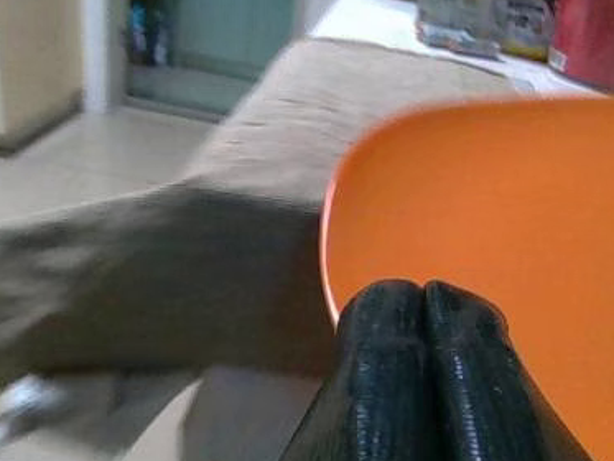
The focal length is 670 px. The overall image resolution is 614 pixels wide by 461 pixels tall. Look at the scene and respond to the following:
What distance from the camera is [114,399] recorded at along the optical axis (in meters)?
0.29

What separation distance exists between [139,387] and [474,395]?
25.2cm

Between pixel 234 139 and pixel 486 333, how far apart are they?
0.816ft

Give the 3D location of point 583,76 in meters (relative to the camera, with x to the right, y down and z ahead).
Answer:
(0.238, -0.133, 0.564)

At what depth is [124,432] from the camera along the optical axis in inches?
11.71

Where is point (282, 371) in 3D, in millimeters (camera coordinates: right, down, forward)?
(-11, 63, 299)

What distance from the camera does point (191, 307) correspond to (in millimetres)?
282

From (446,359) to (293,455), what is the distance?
0.063 ft

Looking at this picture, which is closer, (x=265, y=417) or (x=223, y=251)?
(x=223, y=251)

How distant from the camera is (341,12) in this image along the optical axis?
0.68 meters

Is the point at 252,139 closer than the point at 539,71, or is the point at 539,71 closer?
the point at 252,139

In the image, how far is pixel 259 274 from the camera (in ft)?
0.90

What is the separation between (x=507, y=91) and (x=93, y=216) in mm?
329

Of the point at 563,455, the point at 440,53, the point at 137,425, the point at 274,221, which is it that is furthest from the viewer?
the point at 440,53

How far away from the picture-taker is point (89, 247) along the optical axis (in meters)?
0.28

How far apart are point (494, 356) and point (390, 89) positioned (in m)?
0.38

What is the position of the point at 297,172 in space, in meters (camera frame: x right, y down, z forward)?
(-0.004, -0.024, 0.286)

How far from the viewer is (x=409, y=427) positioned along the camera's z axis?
6.2 centimetres

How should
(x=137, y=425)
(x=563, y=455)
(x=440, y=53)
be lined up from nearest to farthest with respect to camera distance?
(x=563, y=455) < (x=137, y=425) < (x=440, y=53)

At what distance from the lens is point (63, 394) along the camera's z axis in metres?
0.28

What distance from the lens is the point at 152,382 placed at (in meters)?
0.30

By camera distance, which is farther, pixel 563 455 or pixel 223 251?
pixel 223 251

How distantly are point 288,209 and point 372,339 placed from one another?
7.32 inches
